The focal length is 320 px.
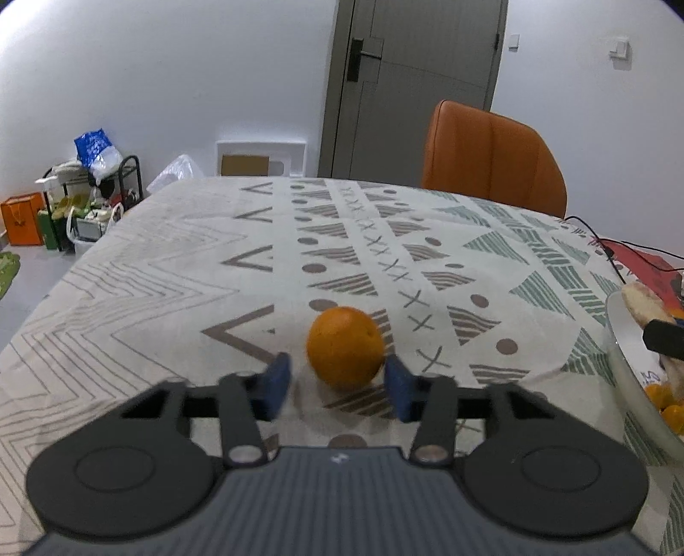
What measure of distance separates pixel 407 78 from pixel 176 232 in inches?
59.60

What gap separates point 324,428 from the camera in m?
0.14

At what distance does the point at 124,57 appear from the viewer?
3.368 ft

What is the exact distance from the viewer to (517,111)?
1.20 metres

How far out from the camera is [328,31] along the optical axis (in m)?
1.15

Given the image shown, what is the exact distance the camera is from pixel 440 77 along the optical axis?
131.3 centimetres

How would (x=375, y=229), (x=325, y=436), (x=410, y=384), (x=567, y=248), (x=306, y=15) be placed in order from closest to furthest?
1. (x=410, y=384)
2. (x=325, y=436)
3. (x=375, y=229)
4. (x=567, y=248)
5. (x=306, y=15)

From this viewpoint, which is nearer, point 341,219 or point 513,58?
point 341,219

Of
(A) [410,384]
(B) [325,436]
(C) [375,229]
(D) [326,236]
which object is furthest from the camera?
(C) [375,229]

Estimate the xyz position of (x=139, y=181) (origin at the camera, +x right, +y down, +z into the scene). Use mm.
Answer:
(-1084, -562, 1414)

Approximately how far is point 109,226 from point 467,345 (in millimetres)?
1527

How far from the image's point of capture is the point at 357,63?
126.0 centimetres

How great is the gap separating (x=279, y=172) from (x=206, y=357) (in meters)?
1.51

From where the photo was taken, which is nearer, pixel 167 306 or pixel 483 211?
pixel 167 306

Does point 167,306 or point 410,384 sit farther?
point 167,306

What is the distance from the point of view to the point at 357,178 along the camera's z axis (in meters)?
1.61

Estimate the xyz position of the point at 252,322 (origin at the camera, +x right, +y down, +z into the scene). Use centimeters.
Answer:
(-5.2, 2.2, 18.6)

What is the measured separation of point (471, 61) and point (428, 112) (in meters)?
0.40

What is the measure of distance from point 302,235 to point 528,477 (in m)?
0.27

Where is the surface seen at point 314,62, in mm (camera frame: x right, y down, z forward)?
(-116, -1061, 1242)

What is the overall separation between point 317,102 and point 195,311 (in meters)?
1.49

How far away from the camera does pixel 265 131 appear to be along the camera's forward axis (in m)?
1.42

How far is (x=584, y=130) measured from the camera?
0.82 metres
